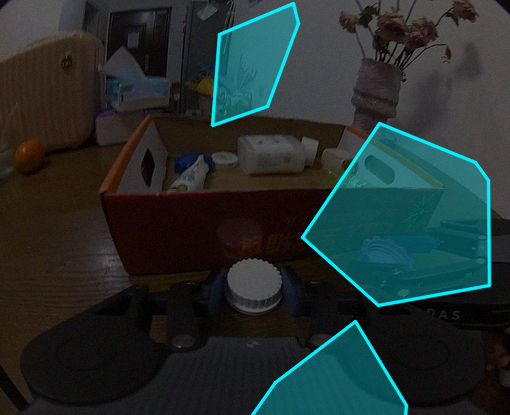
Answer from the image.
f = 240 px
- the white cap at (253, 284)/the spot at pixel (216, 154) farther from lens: The spot at pixel (216, 154)
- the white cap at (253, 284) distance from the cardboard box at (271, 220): 4.4 centimeters
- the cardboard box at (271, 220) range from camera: 15.9 centimeters
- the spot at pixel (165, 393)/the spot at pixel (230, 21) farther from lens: The spot at pixel (230, 21)
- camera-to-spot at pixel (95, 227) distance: 19.4 centimeters
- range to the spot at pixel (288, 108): 140.0 centimeters
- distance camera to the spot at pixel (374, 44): 42.8 centimeters
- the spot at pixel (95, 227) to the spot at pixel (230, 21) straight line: 302.2 centimeters
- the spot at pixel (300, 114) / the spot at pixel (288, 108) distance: 15.3 centimeters
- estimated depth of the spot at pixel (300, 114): 128.5 centimeters
